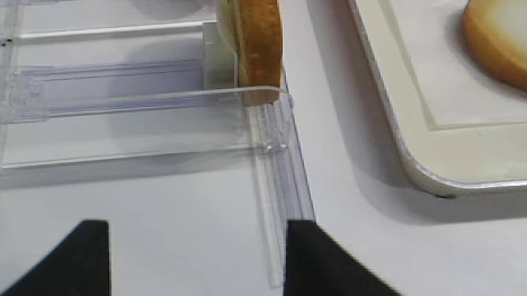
Is the slice @ x=508, y=17 on the left or right of the gripper as seen in the photo? right
How far is the slice @ x=508, y=17 beyond where the jaws currently end, along the gripper axis? Measure in cm. approx. 25.0 cm
